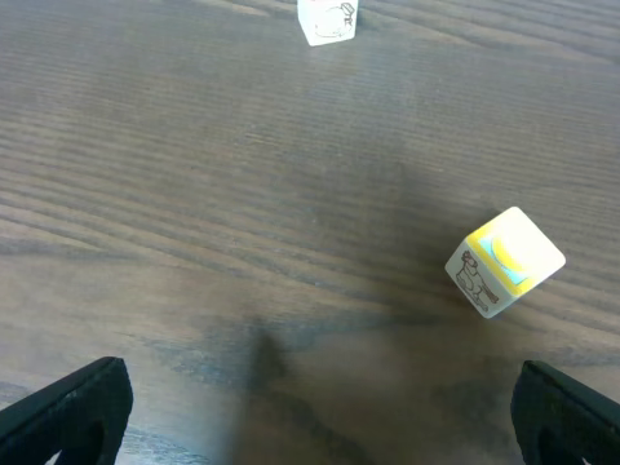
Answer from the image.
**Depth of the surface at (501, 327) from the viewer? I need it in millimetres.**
181

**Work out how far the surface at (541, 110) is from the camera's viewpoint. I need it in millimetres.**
238

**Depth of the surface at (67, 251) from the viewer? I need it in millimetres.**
199

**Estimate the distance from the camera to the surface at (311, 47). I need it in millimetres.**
261

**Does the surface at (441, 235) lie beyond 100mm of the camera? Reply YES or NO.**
YES

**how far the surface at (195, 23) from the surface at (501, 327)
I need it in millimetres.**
253

